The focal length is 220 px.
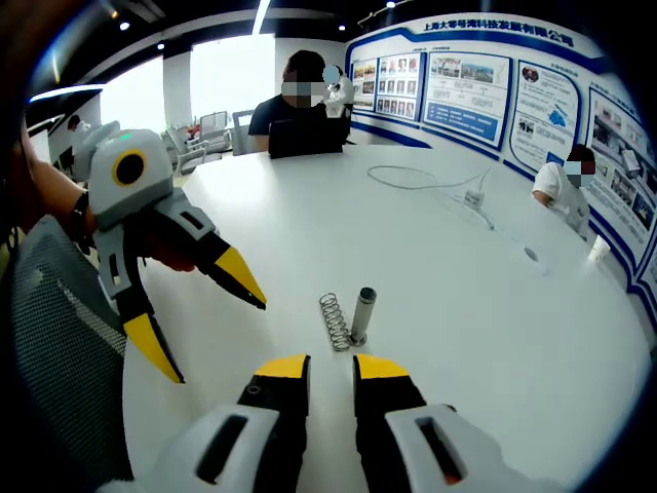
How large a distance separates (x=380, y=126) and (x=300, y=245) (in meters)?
3.658

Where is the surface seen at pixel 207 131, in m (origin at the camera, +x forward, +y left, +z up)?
(2.463, 1.857, 1.812)

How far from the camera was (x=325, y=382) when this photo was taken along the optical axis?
0.137m

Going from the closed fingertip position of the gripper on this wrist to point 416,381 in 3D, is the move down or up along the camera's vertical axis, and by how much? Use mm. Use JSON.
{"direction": "down", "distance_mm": 36}

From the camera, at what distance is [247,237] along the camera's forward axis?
0.873 feet

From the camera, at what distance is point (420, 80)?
77.62 inches

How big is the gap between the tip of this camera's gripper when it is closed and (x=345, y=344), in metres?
0.038

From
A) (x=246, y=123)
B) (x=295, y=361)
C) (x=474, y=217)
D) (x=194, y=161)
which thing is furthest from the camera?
(x=194, y=161)

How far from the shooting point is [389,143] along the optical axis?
3057mm

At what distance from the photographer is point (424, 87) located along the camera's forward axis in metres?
1.979

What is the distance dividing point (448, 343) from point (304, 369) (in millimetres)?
136

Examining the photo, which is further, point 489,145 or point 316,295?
point 489,145

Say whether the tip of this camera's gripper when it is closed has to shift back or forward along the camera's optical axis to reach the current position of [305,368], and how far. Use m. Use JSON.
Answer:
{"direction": "back", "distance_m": 0.031}

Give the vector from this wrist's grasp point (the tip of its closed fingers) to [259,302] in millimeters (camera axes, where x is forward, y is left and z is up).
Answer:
(10, 53, 29)

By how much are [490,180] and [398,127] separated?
8.837 feet

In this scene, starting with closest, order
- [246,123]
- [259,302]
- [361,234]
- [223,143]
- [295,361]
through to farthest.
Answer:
1. [295,361]
2. [259,302]
3. [361,234]
4. [246,123]
5. [223,143]

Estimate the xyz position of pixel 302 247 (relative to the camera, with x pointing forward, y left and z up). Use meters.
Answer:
(0.257, 0.036, 0.008)

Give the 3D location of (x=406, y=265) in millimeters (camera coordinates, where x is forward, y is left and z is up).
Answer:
(238, -84, -14)

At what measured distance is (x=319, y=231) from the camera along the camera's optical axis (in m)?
0.282

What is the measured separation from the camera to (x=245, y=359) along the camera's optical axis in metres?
0.145

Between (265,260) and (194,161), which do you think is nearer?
(265,260)

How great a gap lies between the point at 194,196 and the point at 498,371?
54.8 centimetres

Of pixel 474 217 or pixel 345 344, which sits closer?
pixel 345 344

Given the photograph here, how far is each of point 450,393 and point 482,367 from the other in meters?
0.044

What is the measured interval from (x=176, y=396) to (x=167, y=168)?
175 mm

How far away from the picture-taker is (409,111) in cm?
240.9

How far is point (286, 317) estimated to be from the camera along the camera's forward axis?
0.179 meters
